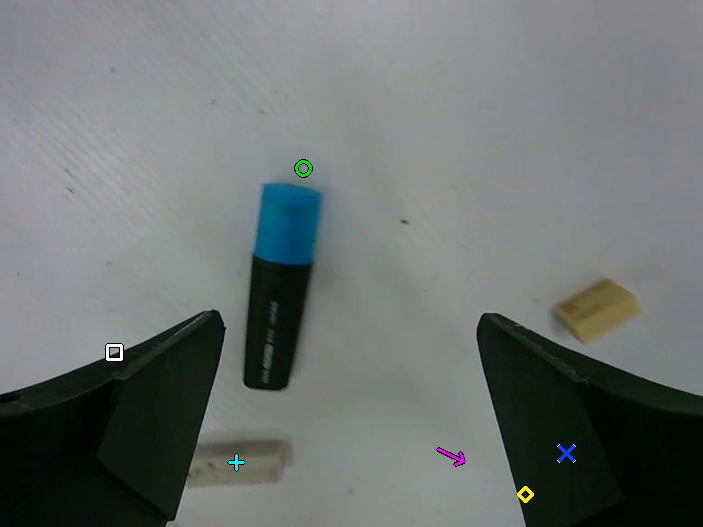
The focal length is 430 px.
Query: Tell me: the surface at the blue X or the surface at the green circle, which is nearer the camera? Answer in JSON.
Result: {"answer": "surface at the blue X"}
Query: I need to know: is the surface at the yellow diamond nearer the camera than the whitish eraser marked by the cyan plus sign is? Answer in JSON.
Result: {"answer": true}
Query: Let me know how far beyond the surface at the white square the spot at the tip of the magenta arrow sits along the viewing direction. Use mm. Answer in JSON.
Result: {"answer_mm": 50}
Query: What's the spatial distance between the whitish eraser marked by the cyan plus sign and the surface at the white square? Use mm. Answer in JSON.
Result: {"answer_mm": 88}
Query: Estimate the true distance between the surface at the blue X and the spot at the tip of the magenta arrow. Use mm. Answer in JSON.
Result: {"answer_mm": 199}
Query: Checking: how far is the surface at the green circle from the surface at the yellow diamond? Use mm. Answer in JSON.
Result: {"answer_mm": 144}
